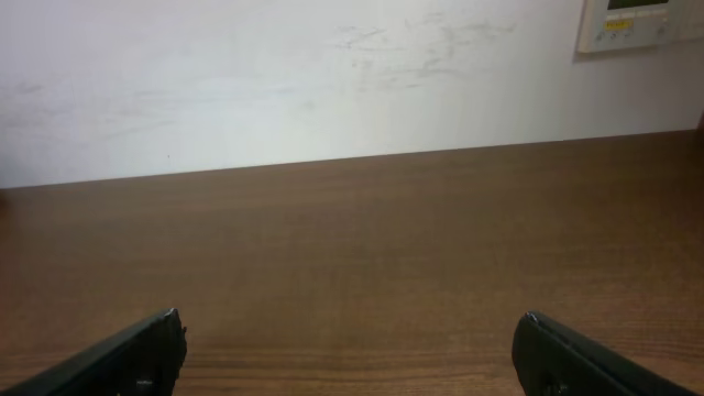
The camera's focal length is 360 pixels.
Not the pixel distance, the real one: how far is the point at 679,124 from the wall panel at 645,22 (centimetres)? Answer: 19.5
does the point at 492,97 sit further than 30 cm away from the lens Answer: yes
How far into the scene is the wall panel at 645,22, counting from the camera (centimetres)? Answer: 51.1
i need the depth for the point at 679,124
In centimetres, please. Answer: 58.8
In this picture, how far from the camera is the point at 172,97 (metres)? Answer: 0.585
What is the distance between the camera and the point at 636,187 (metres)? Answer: 0.456
